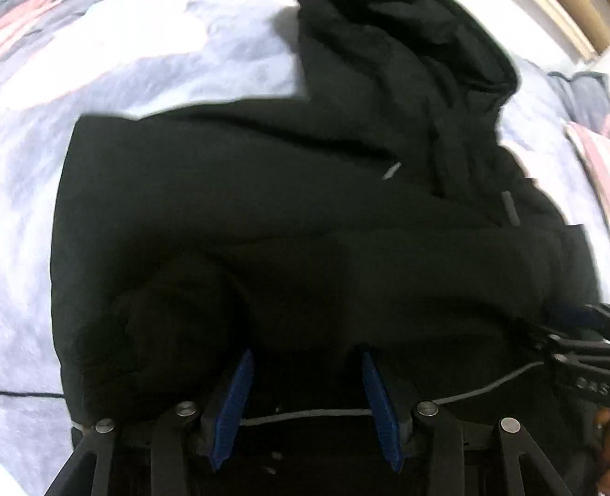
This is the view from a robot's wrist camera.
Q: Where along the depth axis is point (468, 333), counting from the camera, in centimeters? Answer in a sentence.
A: Along the camera's viewing axis, point (468, 333) is 13.3 centimeters out.
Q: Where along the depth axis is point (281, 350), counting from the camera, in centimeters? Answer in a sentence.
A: Along the camera's viewing axis, point (281, 350) is 11.6 centimeters out.
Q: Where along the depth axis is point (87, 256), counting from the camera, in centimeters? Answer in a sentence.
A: Along the camera's viewing axis, point (87, 256) is 11.0 centimeters out.
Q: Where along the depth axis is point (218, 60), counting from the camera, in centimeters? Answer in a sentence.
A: Along the camera's viewing axis, point (218, 60) is 19.2 centimeters out.
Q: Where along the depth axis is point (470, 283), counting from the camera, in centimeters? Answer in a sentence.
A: Along the camera's viewing axis, point (470, 283) is 13.1 centimeters out.
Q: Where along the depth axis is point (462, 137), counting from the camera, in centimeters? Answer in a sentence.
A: Along the camera's viewing axis, point (462, 137) is 20.4 centimeters out.
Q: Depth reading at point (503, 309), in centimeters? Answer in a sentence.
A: From where the picture was taken, point (503, 309) is about 13.5 centimeters away.
